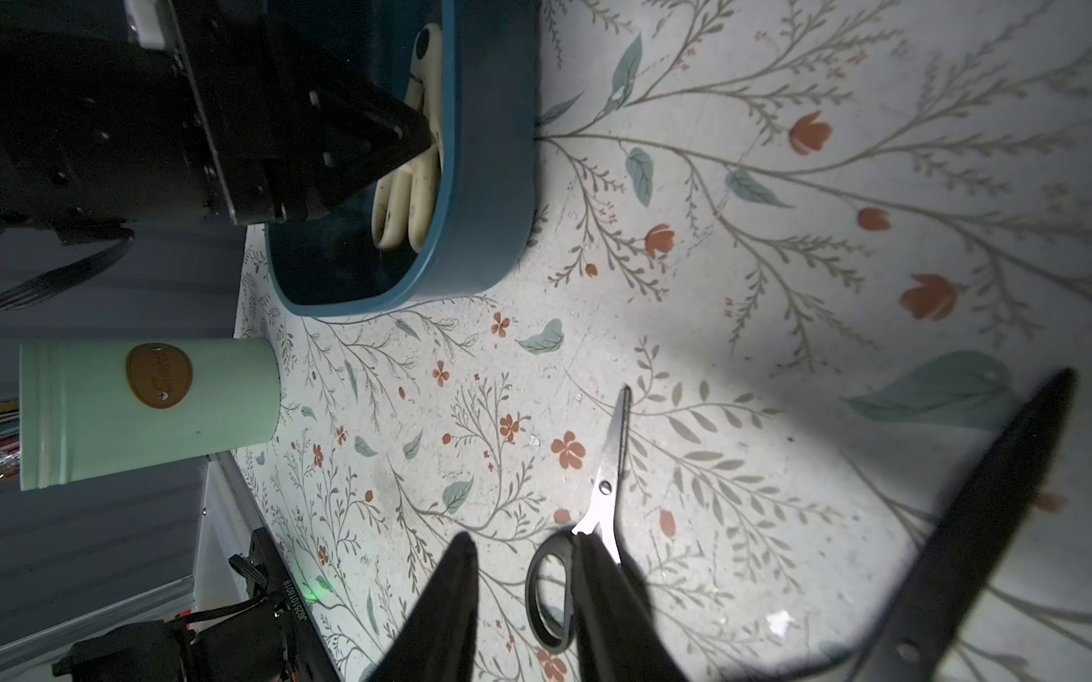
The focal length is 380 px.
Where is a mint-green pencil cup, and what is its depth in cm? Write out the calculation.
Pixel: (123, 406)
Edge pixels: (147, 343), (151, 465)
Span in pixels = sqrt((151 - 147)**2 + (465 - 343)**2) = 122 px
Real span ~ 9.5 cm
Distance = focal length * real span / span in pixels = 380 * 9.5 / 122 = 29.6 cm
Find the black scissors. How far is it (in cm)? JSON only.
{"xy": [551, 633], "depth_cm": 18.0}
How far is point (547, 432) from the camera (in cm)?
18.2
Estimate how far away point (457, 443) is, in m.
0.221
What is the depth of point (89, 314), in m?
0.402
